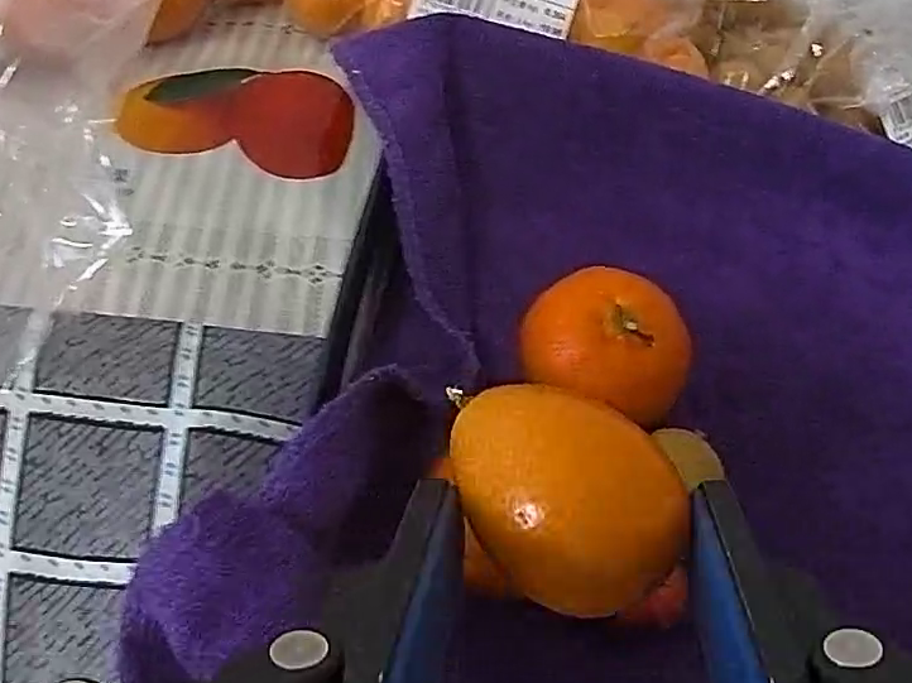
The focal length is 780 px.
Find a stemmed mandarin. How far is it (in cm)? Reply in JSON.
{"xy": [605, 345], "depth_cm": 17.6}
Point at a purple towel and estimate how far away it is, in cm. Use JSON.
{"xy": [839, 288], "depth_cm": 25.9}
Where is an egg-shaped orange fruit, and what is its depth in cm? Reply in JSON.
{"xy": [567, 515], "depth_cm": 10.9}
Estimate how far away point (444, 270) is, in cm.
19.6
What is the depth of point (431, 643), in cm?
8.8
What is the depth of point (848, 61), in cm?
28.7
